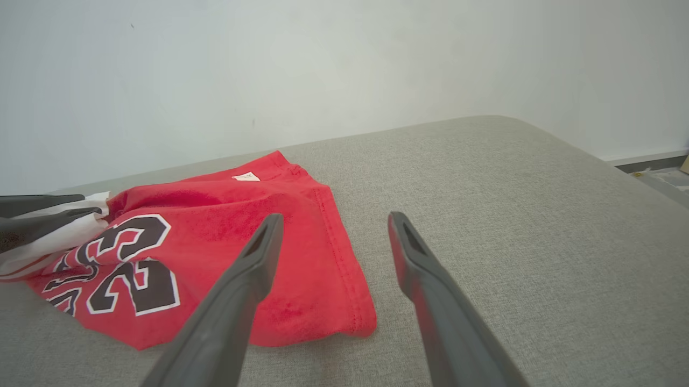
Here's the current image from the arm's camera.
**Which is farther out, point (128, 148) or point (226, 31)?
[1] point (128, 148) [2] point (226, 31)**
1

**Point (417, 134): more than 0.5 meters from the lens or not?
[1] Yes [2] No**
2

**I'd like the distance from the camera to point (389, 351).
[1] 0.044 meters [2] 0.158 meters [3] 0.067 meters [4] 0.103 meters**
2

